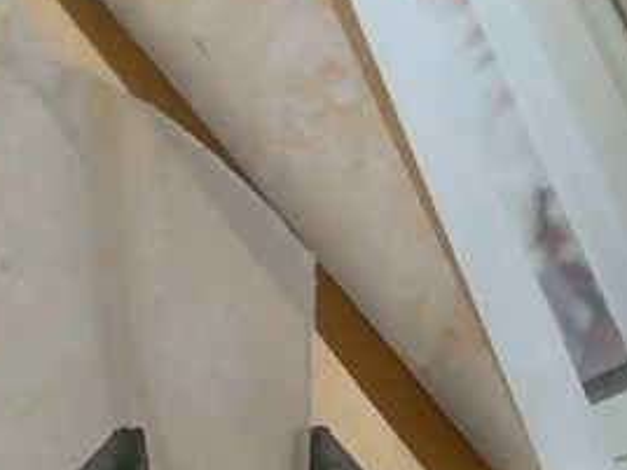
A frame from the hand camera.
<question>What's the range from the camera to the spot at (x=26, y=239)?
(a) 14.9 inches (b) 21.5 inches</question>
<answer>a</answer>
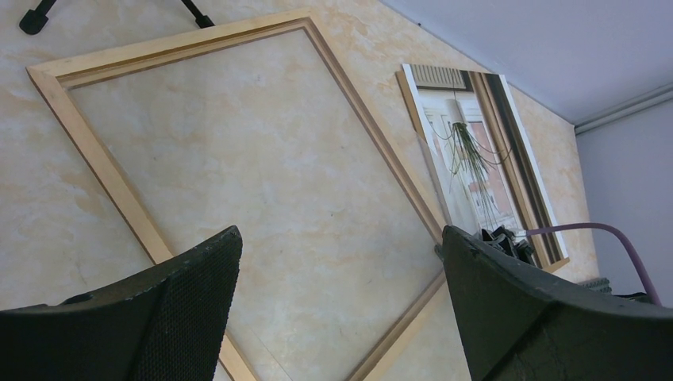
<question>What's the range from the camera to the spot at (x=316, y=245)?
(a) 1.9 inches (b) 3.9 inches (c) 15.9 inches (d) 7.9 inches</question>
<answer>c</answer>
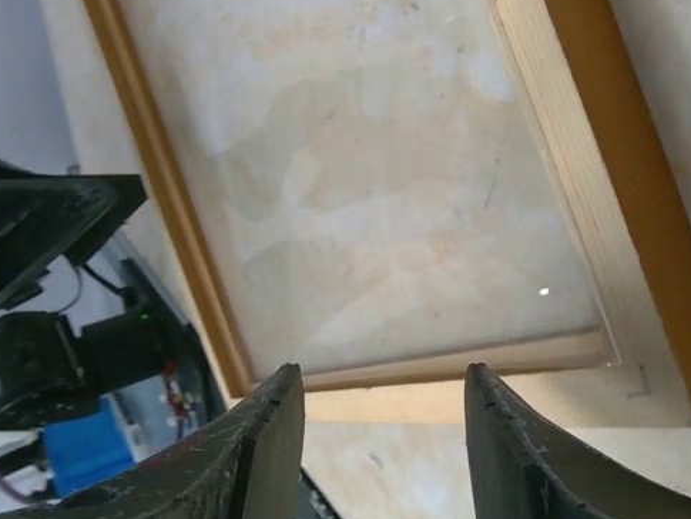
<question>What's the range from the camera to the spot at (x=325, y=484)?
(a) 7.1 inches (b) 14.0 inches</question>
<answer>b</answer>
